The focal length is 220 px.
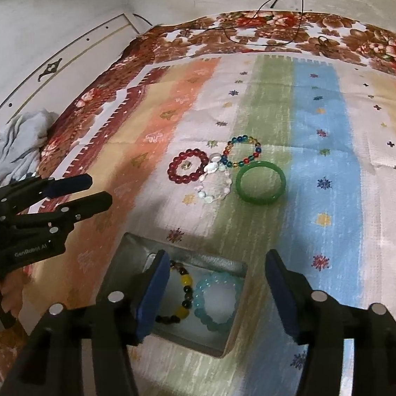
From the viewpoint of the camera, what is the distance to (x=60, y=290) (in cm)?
28.3

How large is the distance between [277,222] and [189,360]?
20.4cm

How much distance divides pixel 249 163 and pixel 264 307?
211mm

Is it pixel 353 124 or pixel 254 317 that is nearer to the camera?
pixel 254 317

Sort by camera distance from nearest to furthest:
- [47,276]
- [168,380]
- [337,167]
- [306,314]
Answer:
[306,314] → [168,380] → [337,167] → [47,276]

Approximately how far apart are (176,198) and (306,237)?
0.632 ft

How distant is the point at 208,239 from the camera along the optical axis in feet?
0.91

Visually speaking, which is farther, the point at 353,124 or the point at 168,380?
the point at 353,124

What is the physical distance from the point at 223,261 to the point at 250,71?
51.3 centimetres

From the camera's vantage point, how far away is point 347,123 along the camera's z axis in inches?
12.40

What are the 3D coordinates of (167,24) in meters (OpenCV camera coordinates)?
(-0.200, -0.962, 0.897)

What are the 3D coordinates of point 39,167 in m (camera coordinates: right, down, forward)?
(-0.476, -0.093, 0.507)

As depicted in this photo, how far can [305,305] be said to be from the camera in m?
0.07

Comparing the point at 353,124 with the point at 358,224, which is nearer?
the point at 358,224

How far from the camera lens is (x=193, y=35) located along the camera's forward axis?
0.73 metres

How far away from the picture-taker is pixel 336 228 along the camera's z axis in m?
0.23

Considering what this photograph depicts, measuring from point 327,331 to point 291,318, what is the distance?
1.9 cm

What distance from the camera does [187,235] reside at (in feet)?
0.94

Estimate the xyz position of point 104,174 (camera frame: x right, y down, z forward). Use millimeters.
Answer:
(-193, -48, 410)

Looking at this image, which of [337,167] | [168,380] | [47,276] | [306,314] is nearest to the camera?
[306,314]

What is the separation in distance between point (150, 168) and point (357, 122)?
405mm

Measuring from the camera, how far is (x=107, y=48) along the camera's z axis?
83.3 cm

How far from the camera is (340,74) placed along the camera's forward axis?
41.1 centimetres
